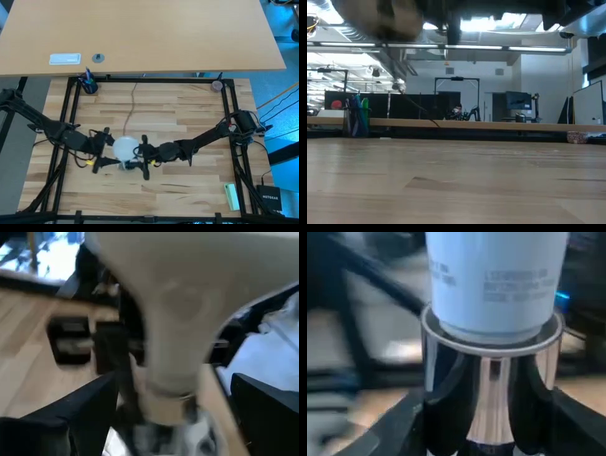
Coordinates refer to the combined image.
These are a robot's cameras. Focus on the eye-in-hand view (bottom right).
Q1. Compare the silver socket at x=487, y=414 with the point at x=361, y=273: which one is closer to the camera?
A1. The silver socket at x=487, y=414.

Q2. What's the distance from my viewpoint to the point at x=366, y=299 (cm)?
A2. Roughly 48.1 centimeters.

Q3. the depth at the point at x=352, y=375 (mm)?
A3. Roughly 514 millimeters.

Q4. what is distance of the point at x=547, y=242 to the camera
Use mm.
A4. Roughly 64 millimeters.

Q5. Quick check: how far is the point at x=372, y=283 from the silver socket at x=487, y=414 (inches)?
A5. Roughly 16.6 inches.

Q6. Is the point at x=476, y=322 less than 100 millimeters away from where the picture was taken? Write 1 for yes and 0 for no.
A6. 1

